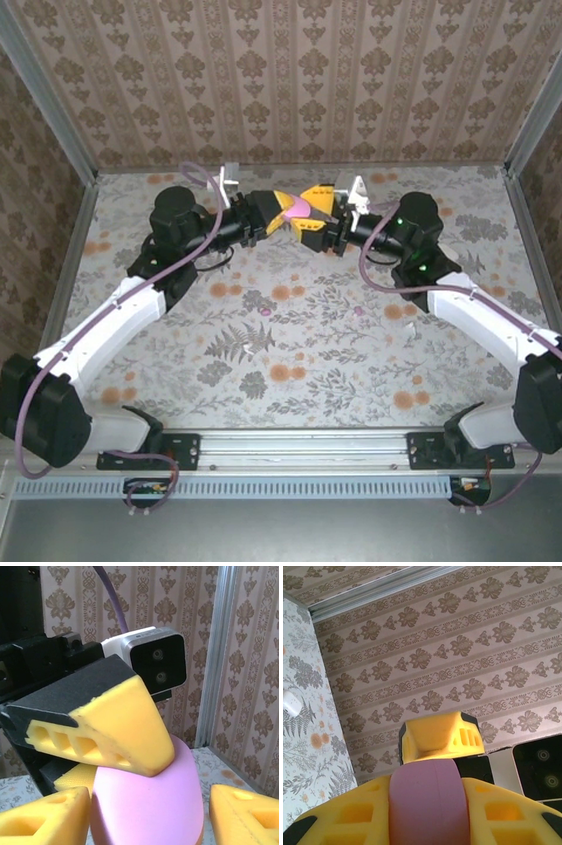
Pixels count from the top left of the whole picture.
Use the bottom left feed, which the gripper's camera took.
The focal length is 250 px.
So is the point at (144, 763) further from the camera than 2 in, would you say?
Yes

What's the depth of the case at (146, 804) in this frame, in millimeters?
Looks like 83 mm.

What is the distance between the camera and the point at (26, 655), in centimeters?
It's roughly 12.5 cm from the lens.

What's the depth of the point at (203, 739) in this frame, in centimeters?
About 88.1 cm.

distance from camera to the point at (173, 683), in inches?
Close to 7.3 in.

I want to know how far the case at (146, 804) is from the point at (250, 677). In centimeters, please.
Looks like 67.9 cm.

